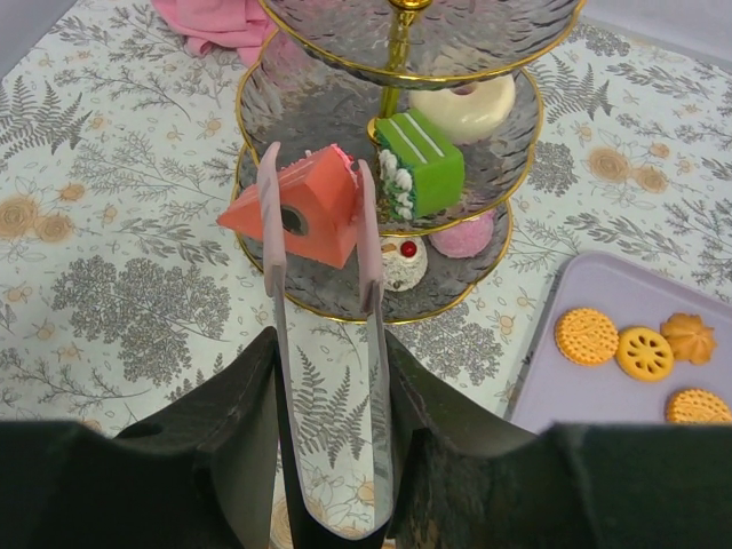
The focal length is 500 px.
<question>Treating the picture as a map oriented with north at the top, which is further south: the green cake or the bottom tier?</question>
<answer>The bottom tier.</answer>
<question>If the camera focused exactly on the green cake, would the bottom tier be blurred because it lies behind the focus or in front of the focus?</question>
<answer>Behind the focus.</answer>
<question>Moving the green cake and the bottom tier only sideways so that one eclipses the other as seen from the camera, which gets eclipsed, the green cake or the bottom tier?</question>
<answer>The bottom tier.</answer>
